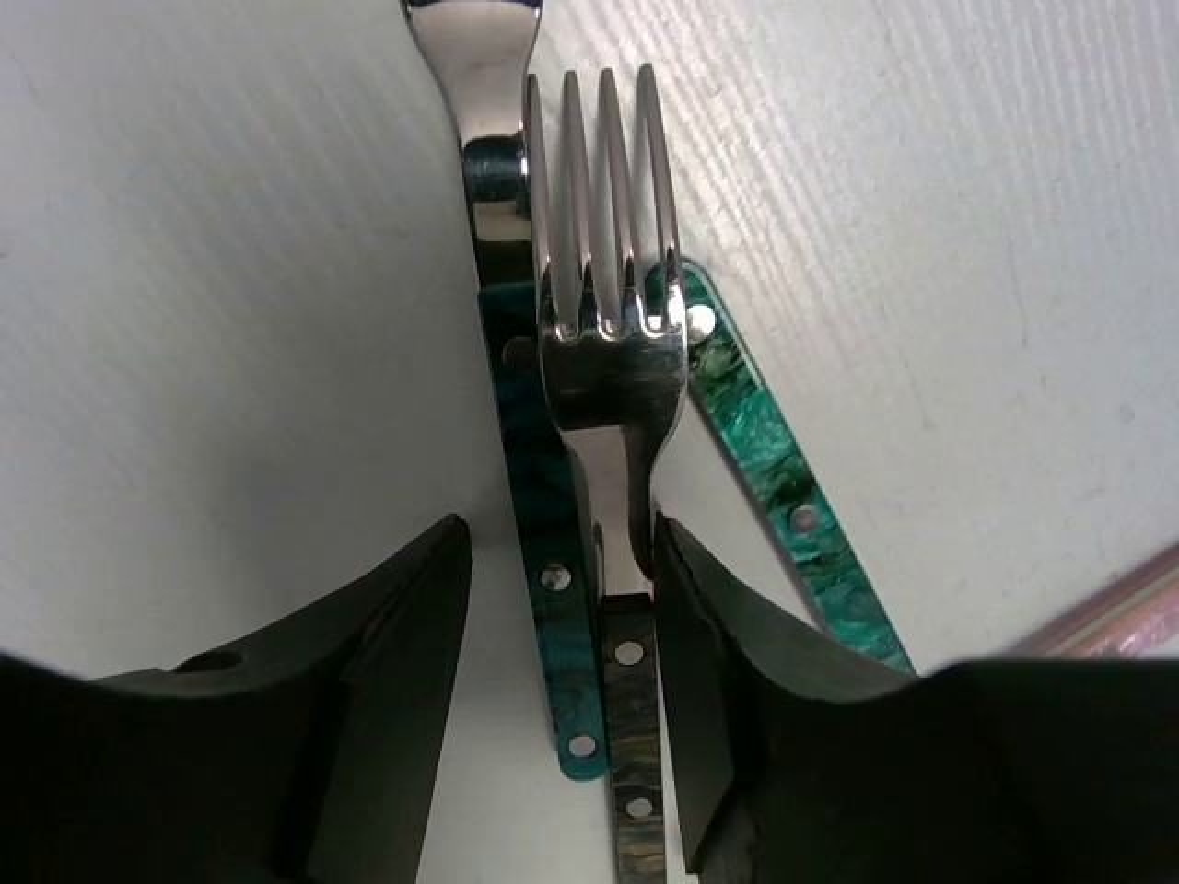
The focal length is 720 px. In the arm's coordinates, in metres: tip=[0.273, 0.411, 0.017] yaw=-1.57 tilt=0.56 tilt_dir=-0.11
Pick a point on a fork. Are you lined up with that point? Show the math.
Fork: pixel (612, 358)
Going straight down, the gripper lands at: (559, 533)
Gap right in the image ≈ 0.009 m
Gap up in the image ≈ 0.040 m
Image right, in the arm's axes = (cos(yaw), sin(yaw)) = (cos(-1.57), sin(-1.57)) = (0.001, -1.000)
Image up, in the arm's axes = (-sin(yaw), cos(yaw)) = (1.000, 0.001)
Move = gap right × image right + gap up × image up = 0.009 × (0.001, -1.000) + 0.040 × (1.000, 0.001) = (0.040, -0.009) m
Goal = tip + move = (0.273, 0.411) + (0.040, -0.009) = (0.313, 0.402) m
Length of the move = √(0.040² + (-0.009)²) = 0.041 m
Lined up (within 0.02 m)? 0.041 ≥ 0.02, so no
